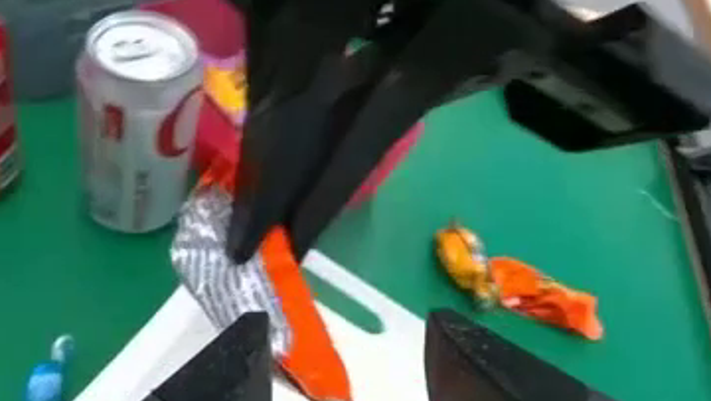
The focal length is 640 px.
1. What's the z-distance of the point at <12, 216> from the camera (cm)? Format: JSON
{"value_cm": 37.1}
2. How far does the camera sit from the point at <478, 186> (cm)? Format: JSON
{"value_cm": 52.3}
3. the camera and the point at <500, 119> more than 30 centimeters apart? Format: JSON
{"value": true}
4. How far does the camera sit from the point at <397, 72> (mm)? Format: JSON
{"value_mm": 152}
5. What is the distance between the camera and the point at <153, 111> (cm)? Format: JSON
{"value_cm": 31.9}
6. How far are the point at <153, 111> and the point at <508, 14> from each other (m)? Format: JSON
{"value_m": 0.215}
